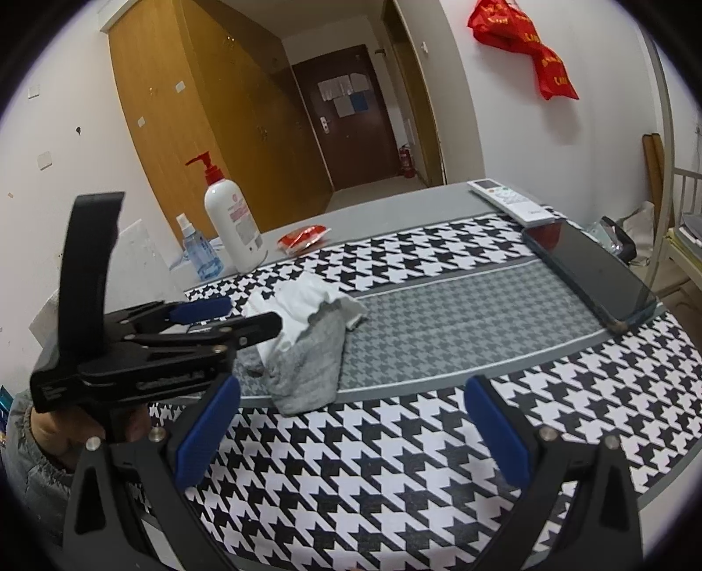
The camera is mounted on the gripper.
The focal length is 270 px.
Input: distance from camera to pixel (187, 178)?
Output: 123.1cm
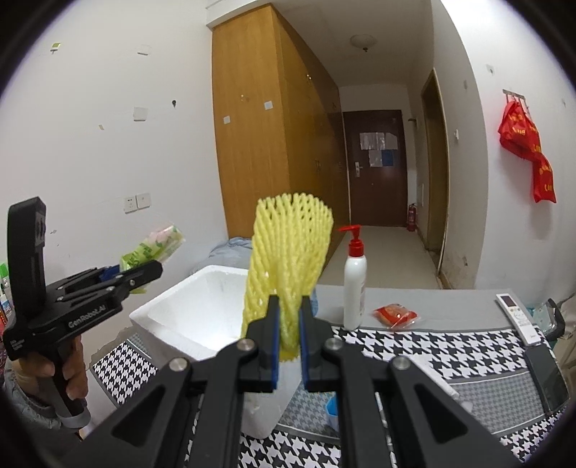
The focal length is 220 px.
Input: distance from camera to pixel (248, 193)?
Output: 156.2cm
